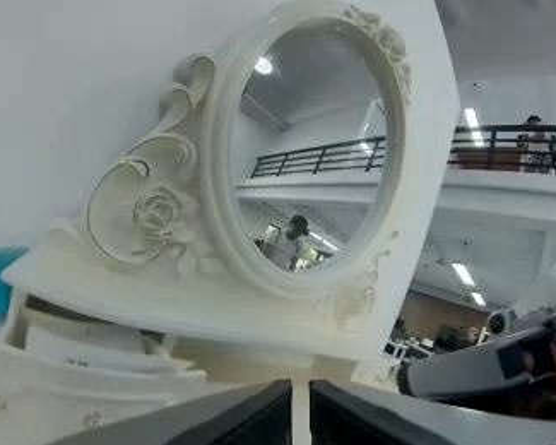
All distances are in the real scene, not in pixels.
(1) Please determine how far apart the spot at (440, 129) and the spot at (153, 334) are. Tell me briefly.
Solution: approx 42.8 inches
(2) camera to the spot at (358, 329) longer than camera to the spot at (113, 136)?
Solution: Yep.
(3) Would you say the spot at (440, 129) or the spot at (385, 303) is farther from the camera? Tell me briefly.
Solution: The spot at (440, 129) sits farther back.
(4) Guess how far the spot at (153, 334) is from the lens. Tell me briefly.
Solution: I'd estimate 9.9 inches.
